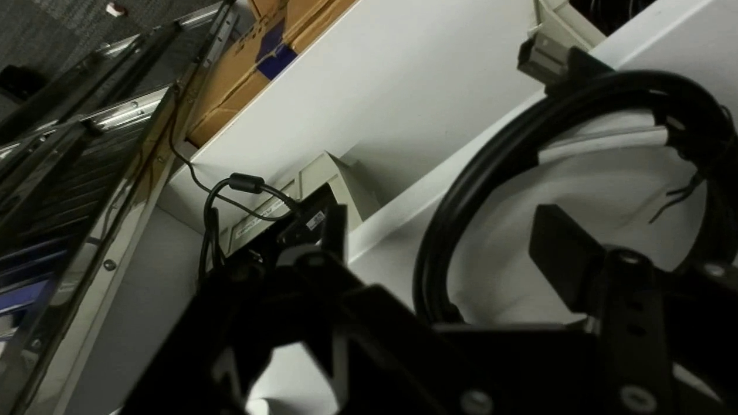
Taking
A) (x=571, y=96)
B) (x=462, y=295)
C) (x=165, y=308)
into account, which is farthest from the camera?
(x=165, y=308)

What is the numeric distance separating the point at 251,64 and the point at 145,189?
23.7cm

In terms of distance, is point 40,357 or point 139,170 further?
point 139,170

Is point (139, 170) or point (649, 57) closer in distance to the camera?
point (649, 57)

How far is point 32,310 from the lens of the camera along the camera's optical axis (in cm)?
31.3

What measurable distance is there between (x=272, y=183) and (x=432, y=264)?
424 mm

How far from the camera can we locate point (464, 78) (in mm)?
520

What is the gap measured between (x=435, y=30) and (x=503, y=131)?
375 millimetres

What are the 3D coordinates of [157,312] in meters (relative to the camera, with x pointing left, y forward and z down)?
(0.207, 0.423, 0.103)

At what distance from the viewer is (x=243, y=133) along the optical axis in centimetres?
52.4

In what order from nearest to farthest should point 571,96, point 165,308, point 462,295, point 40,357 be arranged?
1. point 571,96
2. point 462,295
3. point 40,357
4. point 165,308

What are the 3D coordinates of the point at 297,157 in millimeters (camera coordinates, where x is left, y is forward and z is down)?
(91, 546, -64)

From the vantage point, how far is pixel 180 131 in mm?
613

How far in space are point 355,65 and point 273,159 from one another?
0.155m

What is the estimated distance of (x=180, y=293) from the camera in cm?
46.7

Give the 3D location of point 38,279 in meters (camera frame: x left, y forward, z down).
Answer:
(0.269, 0.352, 0.058)

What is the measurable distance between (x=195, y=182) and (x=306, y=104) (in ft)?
0.554

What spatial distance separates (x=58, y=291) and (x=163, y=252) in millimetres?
154

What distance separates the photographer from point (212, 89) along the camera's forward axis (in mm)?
685

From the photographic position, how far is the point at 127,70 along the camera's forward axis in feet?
2.918

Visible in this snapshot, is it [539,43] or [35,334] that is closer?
[539,43]

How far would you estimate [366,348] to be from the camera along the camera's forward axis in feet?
0.276

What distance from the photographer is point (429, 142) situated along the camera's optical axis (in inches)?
22.07
